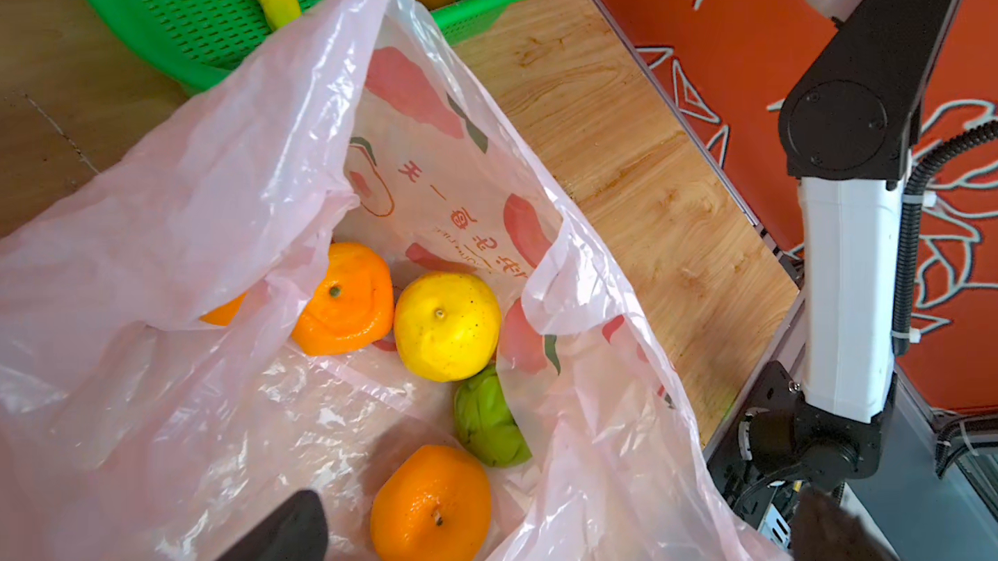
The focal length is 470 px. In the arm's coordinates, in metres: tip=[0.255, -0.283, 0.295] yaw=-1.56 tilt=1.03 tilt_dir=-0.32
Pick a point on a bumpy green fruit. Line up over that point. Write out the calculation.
Bumpy green fruit: pixel (490, 437)
Going straight down, the gripper lands at: (355, 512)
Offset right in the image ≈ 0.073 m
Offset up in the image ≈ 0.043 m
Image right, in the arm's axes = (cos(yaw), sin(yaw)) = (cos(-1.56), sin(-1.56)) = (0.011, -1.000)
Image up, in the arm's axes = (-sin(yaw), cos(yaw)) = (1.000, 0.011)
Move = offset right × image right + offset up × image up = 0.073 × (0.011, -1.000) + 0.043 × (1.000, 0.011) = (0.044, -0.073) m
Target = tip + move = (0.255, -0.283) + (0.044, -0.073) = (0.299, -0.356) m
Distance to move = √(0.044² + (-0.073)²) = 0.085 m
Lined up before moving (within 0.02 m)? 0.085 ≥ 0.02, so no
